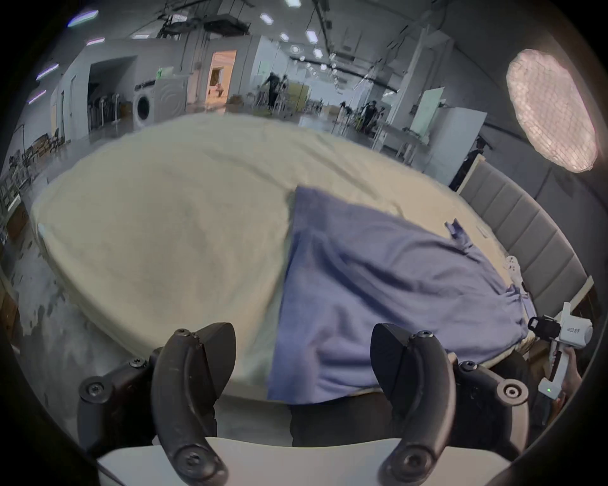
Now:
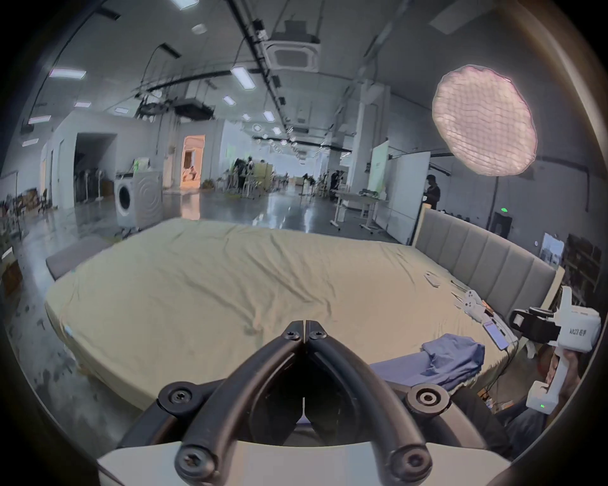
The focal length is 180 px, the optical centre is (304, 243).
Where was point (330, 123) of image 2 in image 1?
[379, 57]
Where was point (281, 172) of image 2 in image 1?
[315, 97]
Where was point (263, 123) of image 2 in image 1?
[302, 45]
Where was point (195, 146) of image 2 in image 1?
[224, 63]
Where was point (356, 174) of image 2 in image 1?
[399, 114]
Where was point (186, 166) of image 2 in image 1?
[212, 83]
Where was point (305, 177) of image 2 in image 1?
[342, 104]
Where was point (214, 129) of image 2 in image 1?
[248, 45]
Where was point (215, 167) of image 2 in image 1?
[245, 83]
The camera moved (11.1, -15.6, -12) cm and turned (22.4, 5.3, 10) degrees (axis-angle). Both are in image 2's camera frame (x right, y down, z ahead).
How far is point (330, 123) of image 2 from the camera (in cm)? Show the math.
In image 1: (379, 57)
Lens distortion: too large to triangulate
Depth by eye ≈ 709.3 cm
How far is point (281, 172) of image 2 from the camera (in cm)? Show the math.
In image 1: (315, 97)
Lens distortion: too large to triangulate
Depth by eye ≈ 720.6 cm
